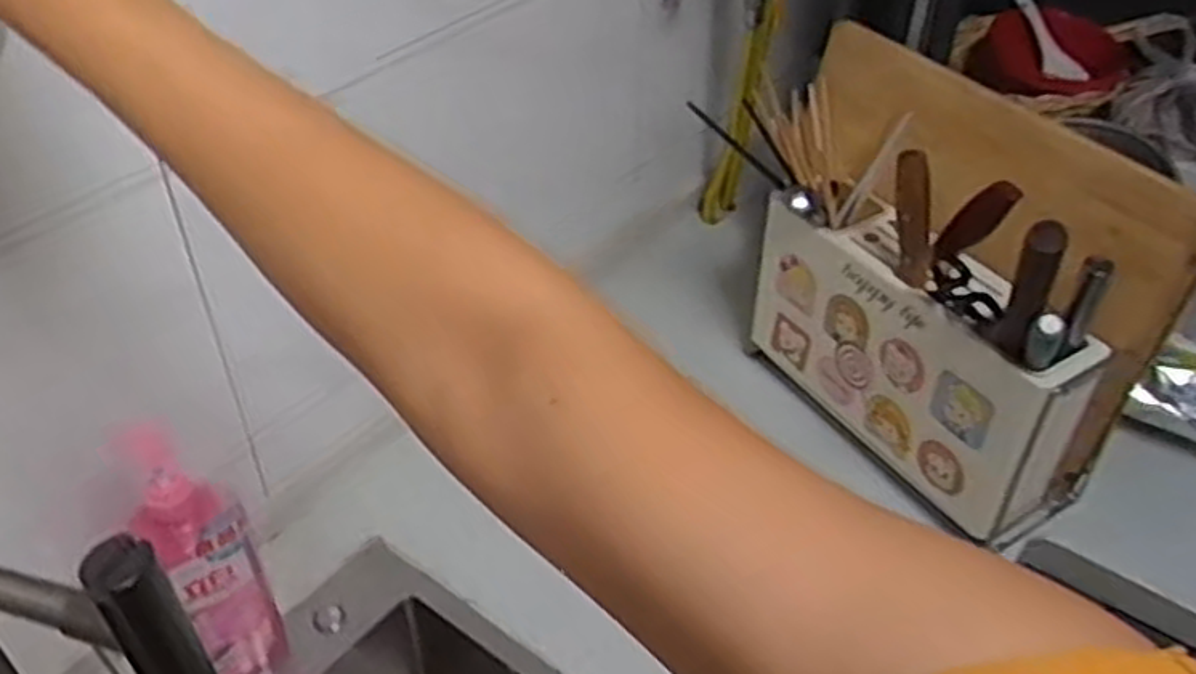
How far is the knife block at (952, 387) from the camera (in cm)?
102.4
